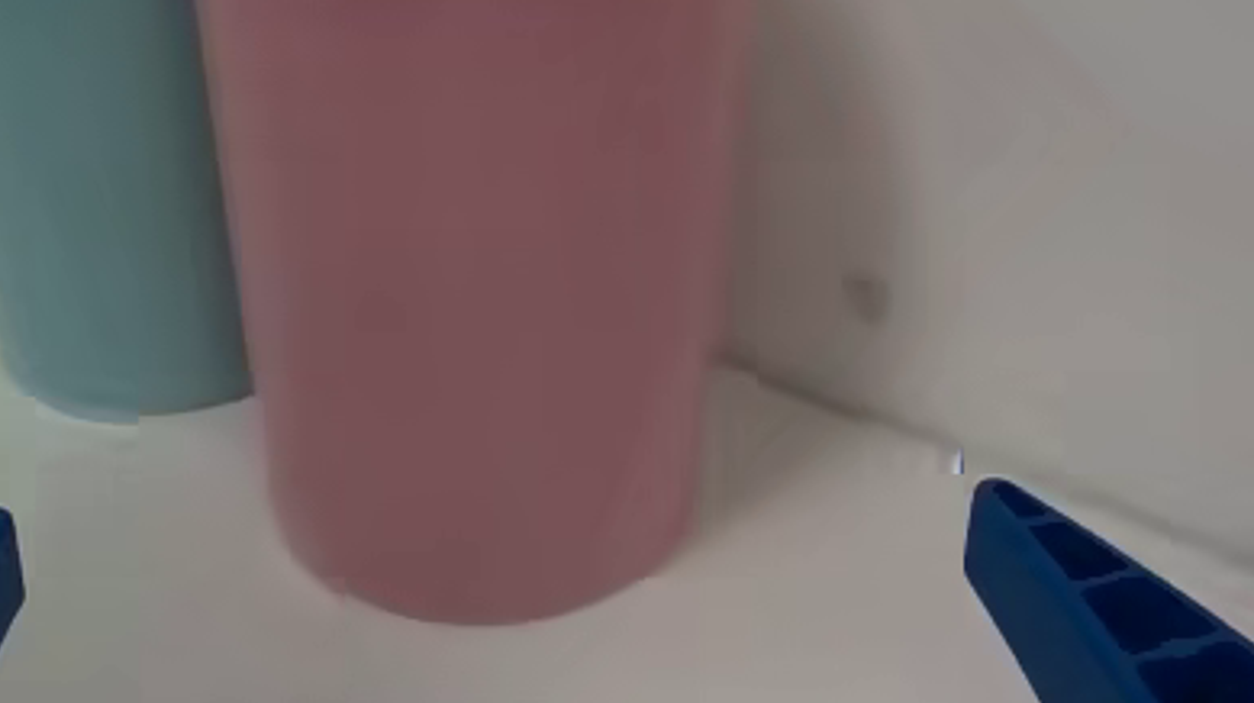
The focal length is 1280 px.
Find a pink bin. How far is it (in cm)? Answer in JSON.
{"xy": [488, 230], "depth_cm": 32.1}
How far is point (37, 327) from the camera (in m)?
0.472
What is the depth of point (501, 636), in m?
0.378
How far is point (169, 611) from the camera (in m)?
0.389
